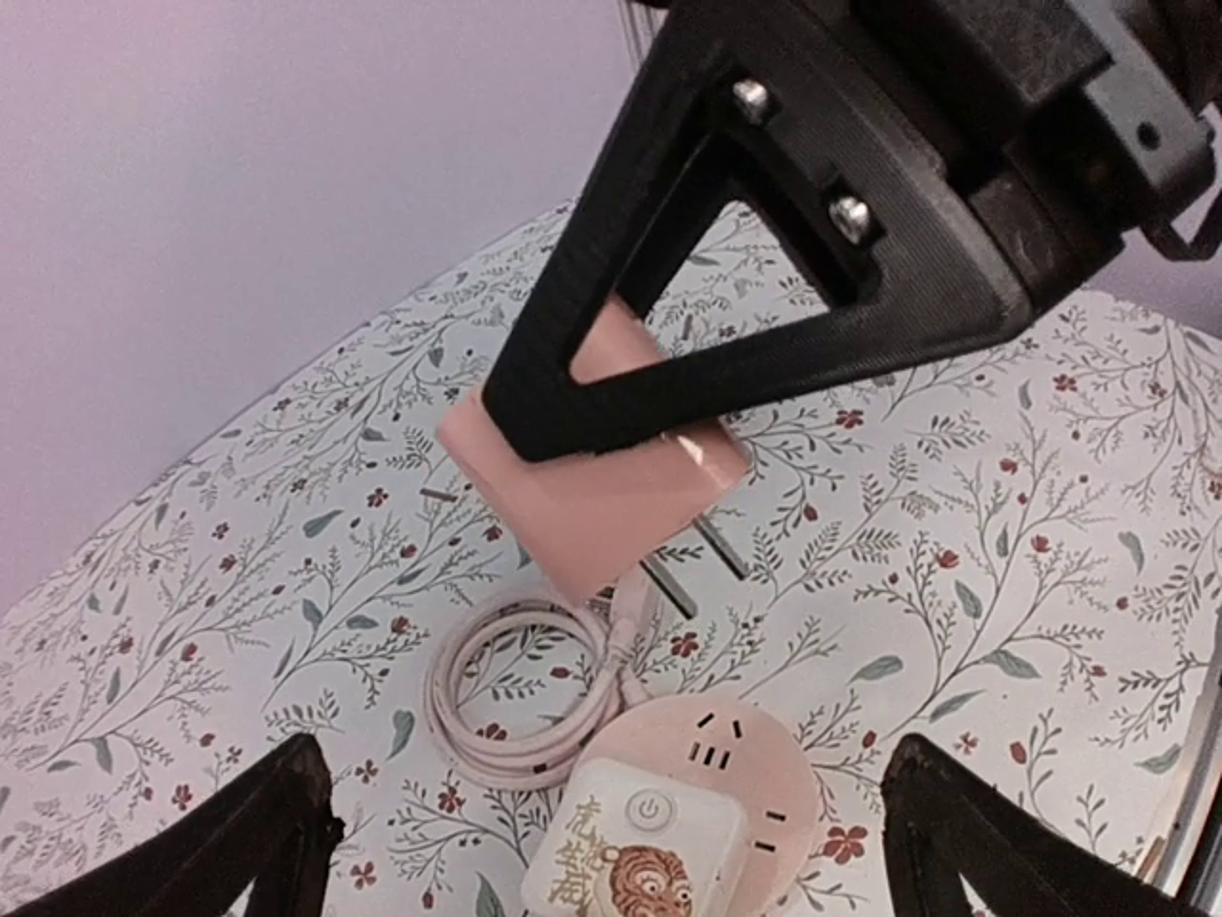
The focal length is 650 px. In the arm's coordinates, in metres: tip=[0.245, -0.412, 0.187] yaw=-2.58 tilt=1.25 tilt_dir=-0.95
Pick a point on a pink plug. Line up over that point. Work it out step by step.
Pink plug: pixel (592, 516)
Spot straight below the gripper: (666, 878)
Gap right in the image ≈ 0.001 m
Gap up in the image ≈ 0.039 m
Image right, in the arm's axes = (cos(yaw), sin(yaw)) = (cos(-2.58), sin(-2.58)) = (-0.846, -0.533)
Image up, in the arm's axes = (-sin(yaw), cos(yaw)) = (0.533, -0.846)
Move = gap right · image right + gap up · image up = 0.001 · (-0.846, -0.533) + 0.039 · (0.533, -0.846) = (0.020, -0.034) m
Goal = tip + move = (0.245, -0.412) + (0.020, -0.034) = (0.265, -0.446) m
Distance to move = √(0.020² + (-0.034)²) = 0.039 m
Lined up before moving (within 0.02 m)? 0.039 ≥ 0.02, so no
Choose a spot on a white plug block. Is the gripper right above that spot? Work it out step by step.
White plug block: pixel (638, 841)
Spot straight below the gripper: (666, 878)
Gap right in the image ≈ -0.008 m
Gap up in the image ≈ 0.012 m
Image right, in the arm's axes = (cos(yaw), sin(yaw)) = (cos(-2.58), sin(-2.58)) = (-0.846, -0.533)
Image up, in the arm's axes = (-sin(yaw), cos(yaw)) = (0.533, -0.846)
Move = gap right · image right + gap up · image up = -0.008 · (-0.846, -0.533) + 0.012 · (0.533, -0.846) = (0.013, -0.006) m
Goal = tip + move = (0.245, -0.412) + (0.013, -0.006) = (0.258, -0.418) m
Distance to move = √(0.013² + (-0.006)²) = 0.014 m
Lined up (within 0.02 m)? 0.014 < 0.02, so yes
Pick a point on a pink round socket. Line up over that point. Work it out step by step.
Pink round socket: pixel (701, 740)
Spot straight below the gripper: (666, 878)
Gap right in the image ≈ 0.010 m
Gap up in the image ≈ 0.065 m
Image right, in the arm's axes = (cos(yaw), sin(yaw)) = (cos(-2.58), sin(-2.58)) = (-0.846, -0.533)
Image up, in the arm's axes = (-sin(yaw), cos(yaw)) = (0.533, -0.846)
Move = gap right · image right + gap up · image up = 0.010 · (-0.846, -0.533) + 0.065 · (0.533, -0.846) = (0.026, -0.060) m
Goal = tip + move = (0.245, -0.412) + (0.026, -0.060) = (0.271, -0.472) m
Distance to move = √(0.026² + (-0.060)²) = 0.065 m
Lined up before moving (within 0.02 m)? 0.065 ≥ 0.02, so no
